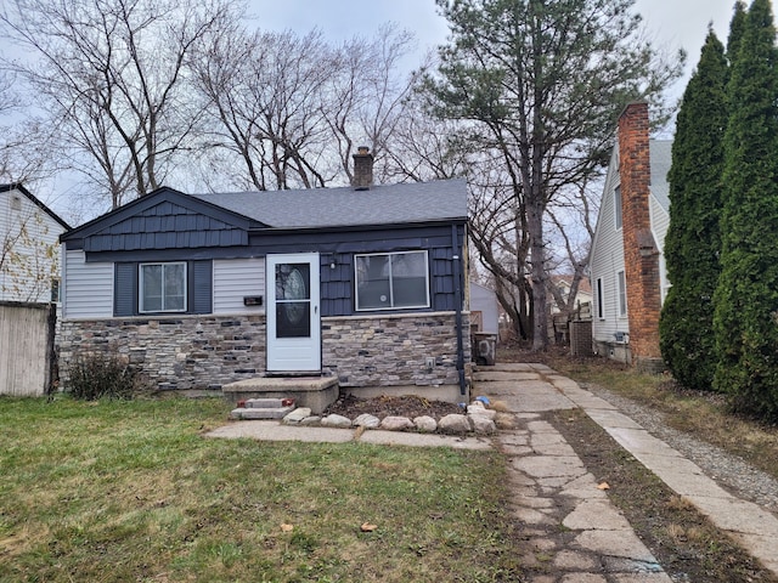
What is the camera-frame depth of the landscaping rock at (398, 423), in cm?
613.3
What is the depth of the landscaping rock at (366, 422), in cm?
631.6
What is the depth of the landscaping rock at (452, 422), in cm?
599.2
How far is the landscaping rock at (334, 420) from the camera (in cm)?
630.7
